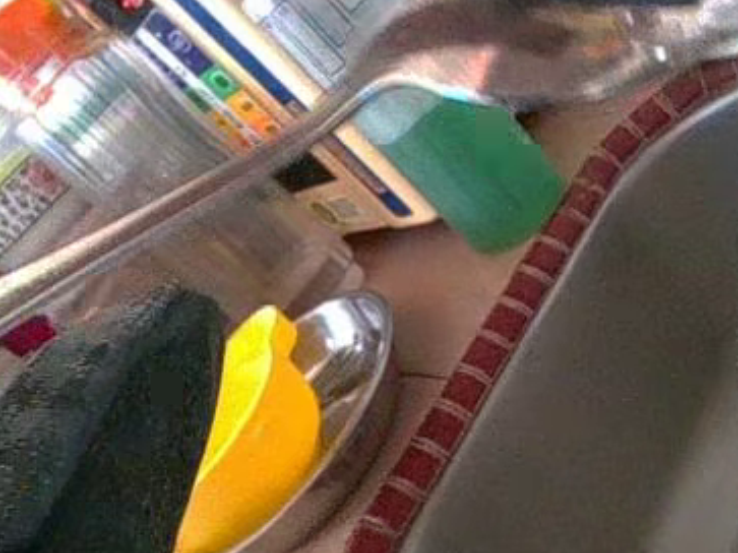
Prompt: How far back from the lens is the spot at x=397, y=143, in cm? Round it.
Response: 38

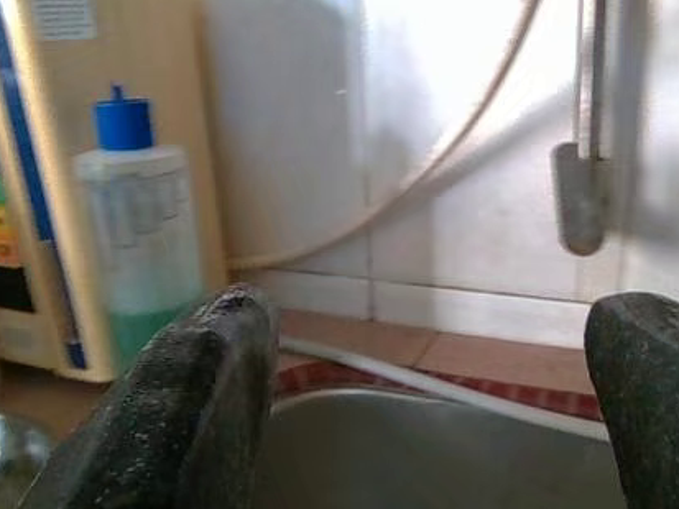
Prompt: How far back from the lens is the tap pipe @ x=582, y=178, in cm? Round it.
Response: 38

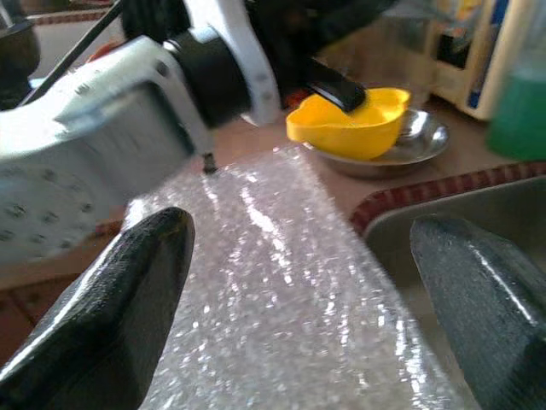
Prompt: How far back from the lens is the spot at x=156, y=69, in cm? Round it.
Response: 14

